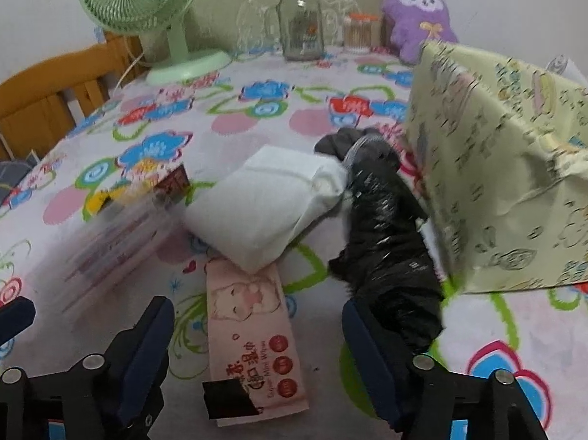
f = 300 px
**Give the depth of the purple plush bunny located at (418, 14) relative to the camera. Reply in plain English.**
The z-distance from the camera to the purple plush bunny located at (418, 14) is 0.378 meters.

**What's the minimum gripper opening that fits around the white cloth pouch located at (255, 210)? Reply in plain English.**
The estimated width of the white cloth pouch located at (255, 210) is 0.086 meters.

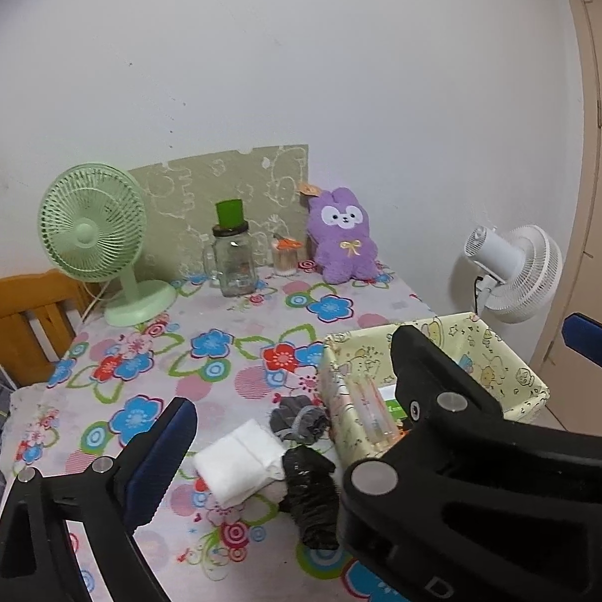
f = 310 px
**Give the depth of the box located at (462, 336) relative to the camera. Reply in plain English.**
The z-distance from the camera to the box located at (462, 336) is 0.356 meters.

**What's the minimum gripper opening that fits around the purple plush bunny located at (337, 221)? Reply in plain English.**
The estimated width of the purple plush bunny located at (337, 221) is 0.117 meters.

